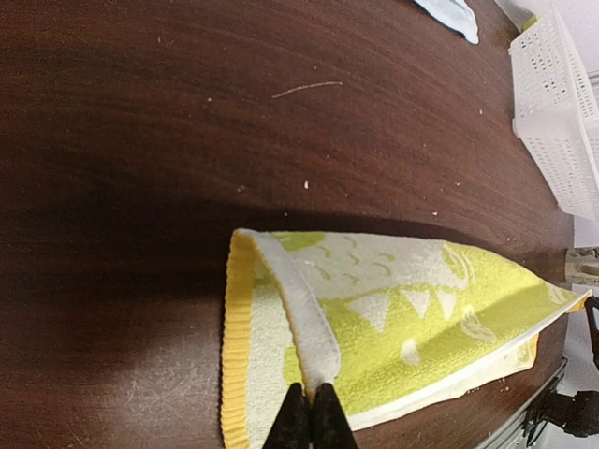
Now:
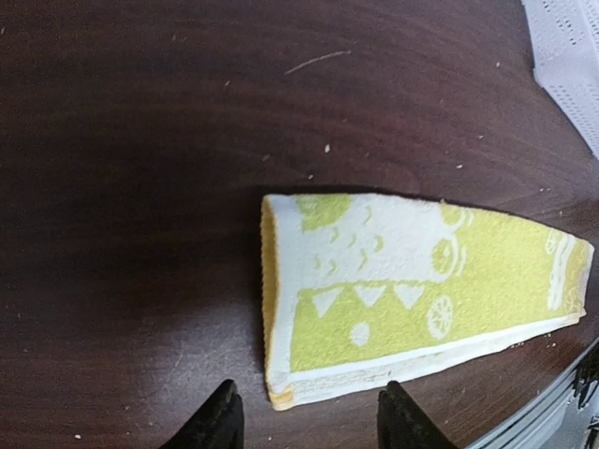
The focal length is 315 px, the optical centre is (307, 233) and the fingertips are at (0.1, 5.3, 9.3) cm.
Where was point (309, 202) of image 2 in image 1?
[287, 238]
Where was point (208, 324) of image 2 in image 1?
[162, 365]
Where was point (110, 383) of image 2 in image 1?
[52, 419]
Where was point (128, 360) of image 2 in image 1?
[73, 397]
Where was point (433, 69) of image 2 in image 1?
[420, 111]
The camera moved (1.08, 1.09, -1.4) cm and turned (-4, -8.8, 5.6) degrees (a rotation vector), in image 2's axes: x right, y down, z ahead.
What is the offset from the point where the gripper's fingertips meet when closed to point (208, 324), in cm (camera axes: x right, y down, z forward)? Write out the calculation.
Match in image 1: (162, 365)
Lens distortion: too large to triangulate
Estimated depth ≈ 16.0 cm
Right of the camera ≈ -5.4 cm
Down from the camera ≈ 4.9 cm
Offset = (right, down, depth) - fingertips = (-5.4, 4.9, 16.0) - (0.1, 5.3, 9.3) = (-5.5, -0.4, 6.7) cm
If I closed now, would that point be between the fingertips? no
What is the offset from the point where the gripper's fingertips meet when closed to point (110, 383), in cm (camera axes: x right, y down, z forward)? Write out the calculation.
Match in image 1: (52, 419)
Lens distortion: too large to triangulate
Estimated depth ≈ 13.8 cm
Right of the camera ≈ -10.9 cm
Down from the camera ≈ 8.3 cm
Offset = (right, down, depth) - fingertips = (-10.9, 8.3, 13.8) - (0.1, 5.3, 9.3) = (-11.0, 3.0, 4.5) cm
If I closed now, would that point be between the fingertips? no
